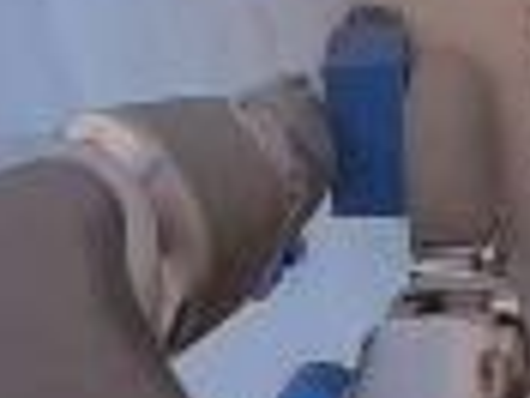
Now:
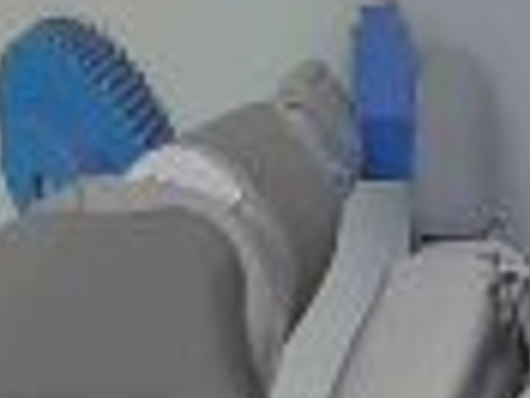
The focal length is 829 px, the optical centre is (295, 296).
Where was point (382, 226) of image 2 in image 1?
out of view
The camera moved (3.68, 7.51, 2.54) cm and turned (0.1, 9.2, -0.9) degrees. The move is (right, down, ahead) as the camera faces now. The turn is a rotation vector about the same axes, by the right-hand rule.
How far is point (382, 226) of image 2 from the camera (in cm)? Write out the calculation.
In image 1: out of view, so can't triangulate
Depth ≈ 18.8 cm
